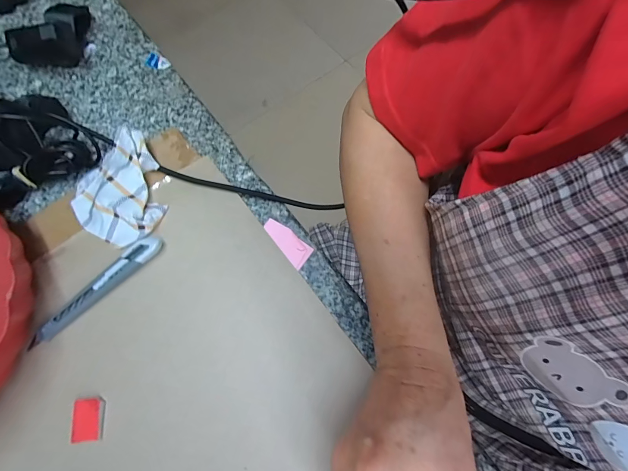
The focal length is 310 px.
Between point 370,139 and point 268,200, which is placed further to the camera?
point 268,200

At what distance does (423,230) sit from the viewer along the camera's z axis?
243 mm

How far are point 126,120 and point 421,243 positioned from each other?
1.081 ft

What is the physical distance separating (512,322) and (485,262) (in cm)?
3.9

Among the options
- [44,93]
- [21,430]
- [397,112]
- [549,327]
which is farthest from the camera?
[44,93]

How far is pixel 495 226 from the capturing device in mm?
175

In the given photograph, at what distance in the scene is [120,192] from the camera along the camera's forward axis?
28.4cm

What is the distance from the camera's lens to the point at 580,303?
0.155 meters

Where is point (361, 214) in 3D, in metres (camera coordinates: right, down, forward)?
(0.038, -0.017, 0.248)

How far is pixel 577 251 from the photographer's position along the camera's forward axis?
0.150m

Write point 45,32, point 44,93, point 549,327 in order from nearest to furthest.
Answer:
point 549,327 → point 45,32 → point 44,93

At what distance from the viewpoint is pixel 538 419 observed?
206mm

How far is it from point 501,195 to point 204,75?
200.3cm

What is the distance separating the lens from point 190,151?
1.034 ft

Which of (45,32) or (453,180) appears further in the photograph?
(45,32)

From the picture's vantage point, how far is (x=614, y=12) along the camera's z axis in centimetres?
10.8

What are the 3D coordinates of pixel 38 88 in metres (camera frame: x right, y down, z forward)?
(-0.319, -0.170, 0.358)

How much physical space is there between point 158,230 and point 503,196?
0.274m

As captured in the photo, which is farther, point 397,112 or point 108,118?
point 108,118

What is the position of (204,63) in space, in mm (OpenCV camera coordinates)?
(-624, -979, 1762)

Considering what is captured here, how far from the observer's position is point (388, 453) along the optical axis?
0.529 feet

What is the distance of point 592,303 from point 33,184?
43.7 centimetres

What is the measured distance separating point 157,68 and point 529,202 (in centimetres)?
39.5
